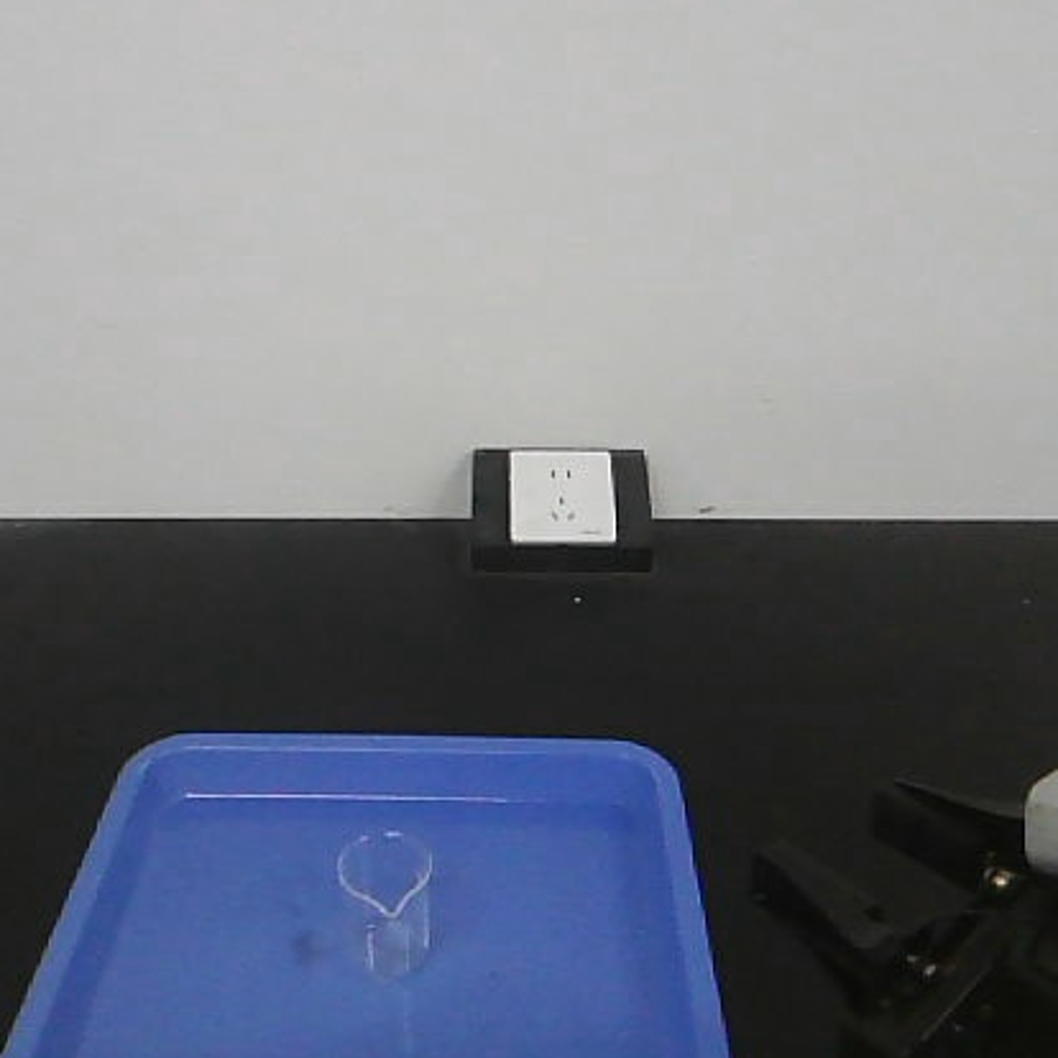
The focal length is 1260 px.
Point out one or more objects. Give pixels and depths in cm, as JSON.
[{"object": "blue plastic tray", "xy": [221, 870], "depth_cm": 72.5}]
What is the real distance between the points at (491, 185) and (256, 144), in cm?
18.1
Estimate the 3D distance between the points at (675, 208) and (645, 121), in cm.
7.2
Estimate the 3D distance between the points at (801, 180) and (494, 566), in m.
0.383
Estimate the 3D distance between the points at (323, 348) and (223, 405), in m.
0.097
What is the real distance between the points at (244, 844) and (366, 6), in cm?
58.7
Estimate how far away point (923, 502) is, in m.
1.095
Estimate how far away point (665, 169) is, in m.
0.967
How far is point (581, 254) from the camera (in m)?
0.996
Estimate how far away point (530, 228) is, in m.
0.989
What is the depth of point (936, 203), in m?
0.991
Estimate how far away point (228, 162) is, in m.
0.962
